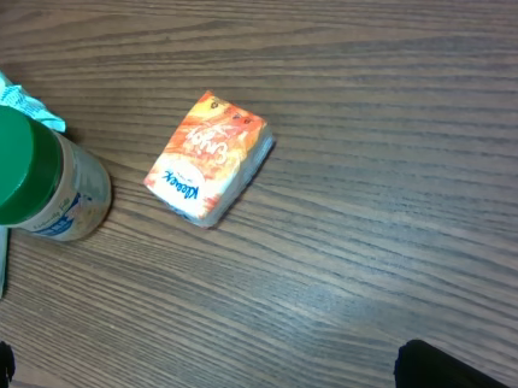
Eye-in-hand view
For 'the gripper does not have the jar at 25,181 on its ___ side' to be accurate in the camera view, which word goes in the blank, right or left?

right

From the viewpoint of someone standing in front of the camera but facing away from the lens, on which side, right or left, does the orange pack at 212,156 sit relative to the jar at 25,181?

right

